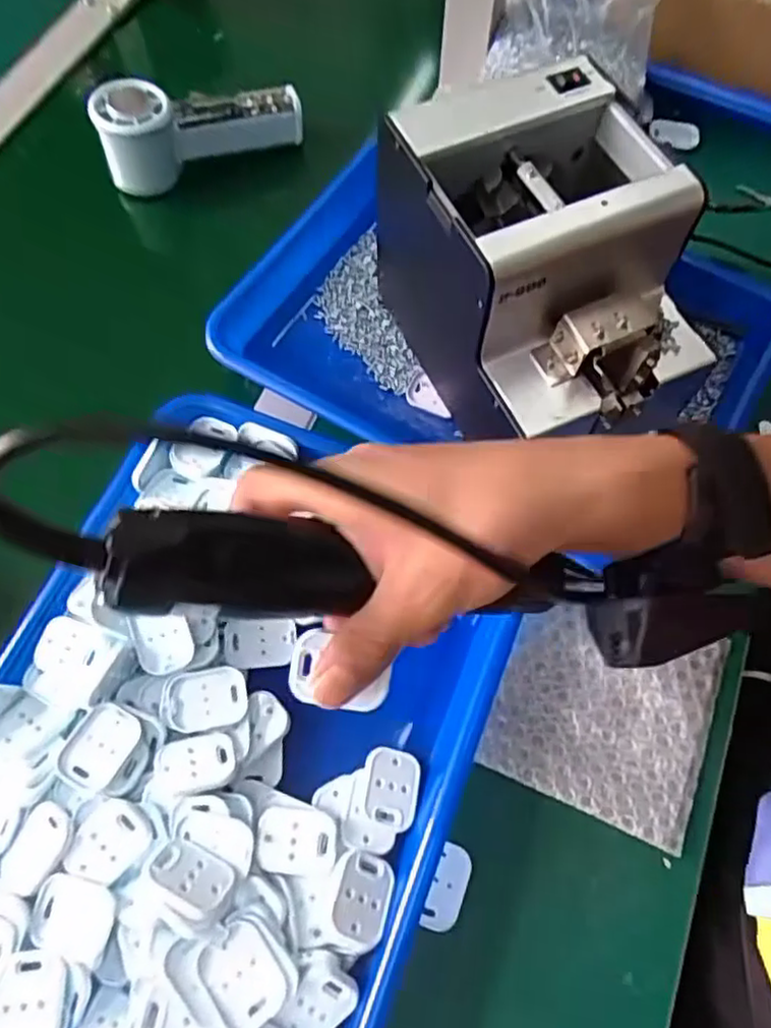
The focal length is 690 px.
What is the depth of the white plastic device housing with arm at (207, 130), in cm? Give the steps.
Opposite edges: (87, 115), (303, 115)
Real size ≈ 16.0 cm
Apparent size = 303 − 87 = 216 px
Depth = focal length × real size ÷ apparent size = 690 × 16.0 ÷ 216 = 51.1 cm
